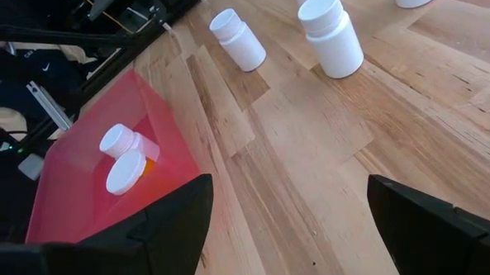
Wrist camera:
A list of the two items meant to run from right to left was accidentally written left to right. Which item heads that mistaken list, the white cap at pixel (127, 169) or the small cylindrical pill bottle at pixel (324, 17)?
the white cap

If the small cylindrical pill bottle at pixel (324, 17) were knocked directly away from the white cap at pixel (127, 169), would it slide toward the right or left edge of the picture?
right

